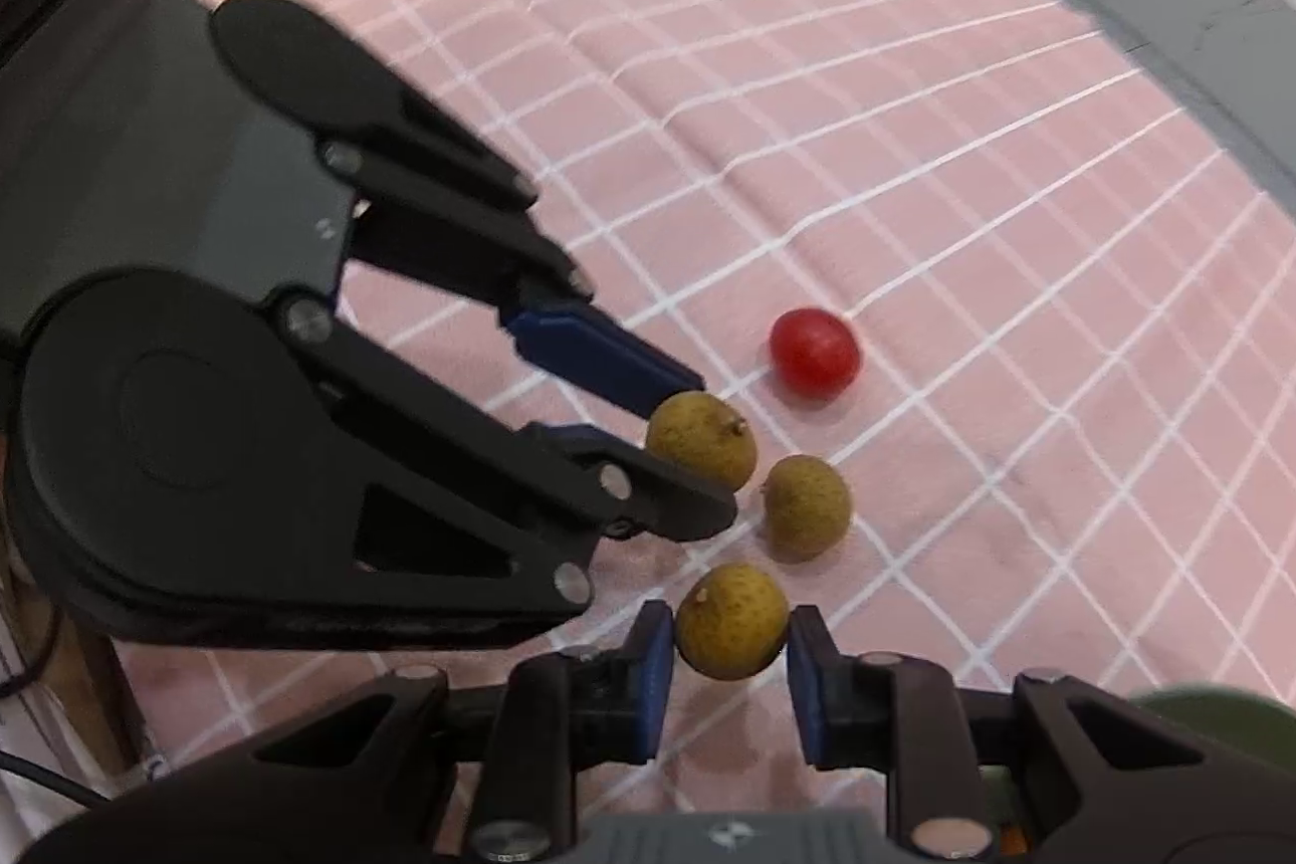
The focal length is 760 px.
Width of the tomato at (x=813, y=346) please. 2.7cm
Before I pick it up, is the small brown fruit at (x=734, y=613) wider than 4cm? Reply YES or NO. NO
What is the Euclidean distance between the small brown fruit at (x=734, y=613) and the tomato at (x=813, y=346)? 11.4cm
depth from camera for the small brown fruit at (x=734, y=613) 14.5cm
